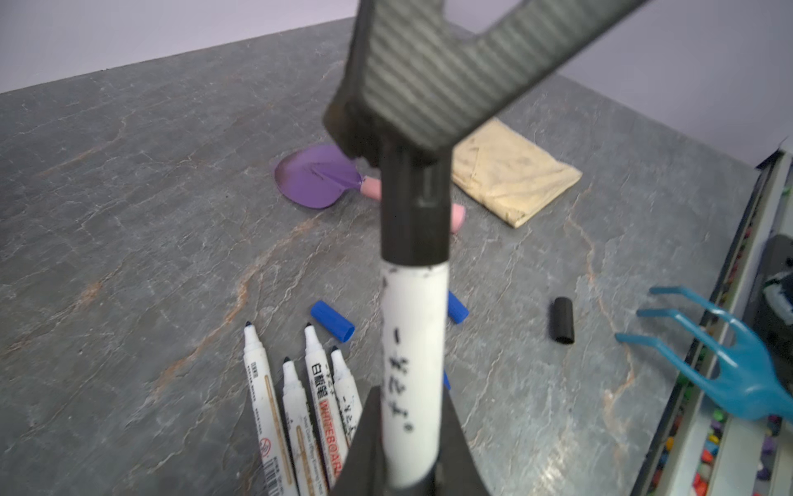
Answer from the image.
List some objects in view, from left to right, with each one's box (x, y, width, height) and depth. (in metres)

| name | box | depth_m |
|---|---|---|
| purple toy shovel | [274, 144, 191, 89] | 0.272 |
| blue marker cap | [310, 300, 45, 43] | 0.205 |
| beige folded cloth | [452, 119, 130, 109] | 0.324 |
| black marker cap | [551, 297, 24, 47] | 0.217 |

